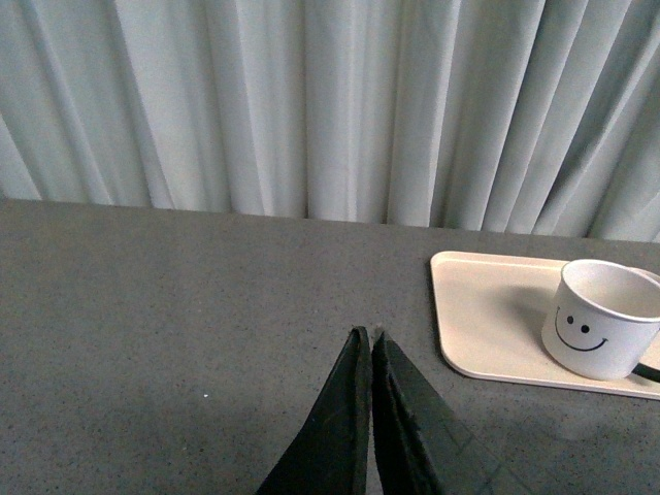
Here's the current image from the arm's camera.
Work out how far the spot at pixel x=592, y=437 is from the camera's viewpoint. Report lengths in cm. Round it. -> Approximately 35 cm
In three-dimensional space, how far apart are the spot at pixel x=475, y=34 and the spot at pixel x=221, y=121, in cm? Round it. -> Approximately 37 cm
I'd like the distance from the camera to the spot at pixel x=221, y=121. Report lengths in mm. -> Approximately 611 mm
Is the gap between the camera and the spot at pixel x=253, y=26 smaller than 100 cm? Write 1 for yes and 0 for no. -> 1
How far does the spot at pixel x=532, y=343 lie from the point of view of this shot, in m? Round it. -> Approximately 0.44 m
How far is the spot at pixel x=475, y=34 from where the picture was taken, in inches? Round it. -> Approximately 21 in
